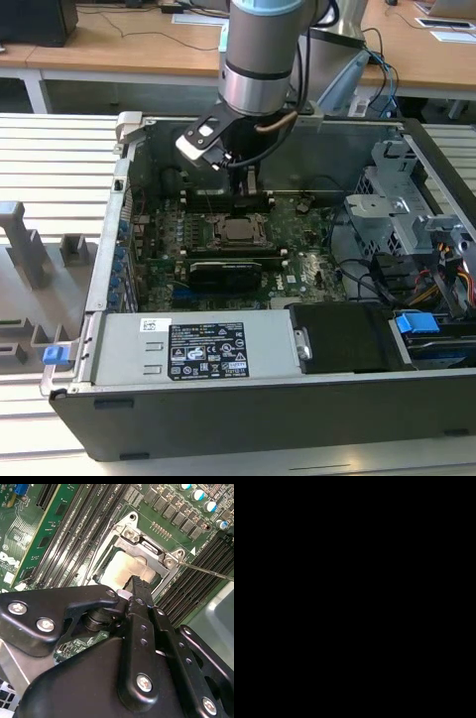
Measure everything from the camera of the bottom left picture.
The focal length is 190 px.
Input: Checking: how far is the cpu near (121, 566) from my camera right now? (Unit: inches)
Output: 7.1
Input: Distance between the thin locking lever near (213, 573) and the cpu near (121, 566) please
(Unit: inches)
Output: 3.6
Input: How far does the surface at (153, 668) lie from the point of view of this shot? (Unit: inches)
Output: 2.8
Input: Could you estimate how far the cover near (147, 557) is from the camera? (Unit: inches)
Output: 6.9
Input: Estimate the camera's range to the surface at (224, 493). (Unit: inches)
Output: 6.2
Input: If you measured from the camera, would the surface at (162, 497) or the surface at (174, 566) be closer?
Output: surface at (162, 497)
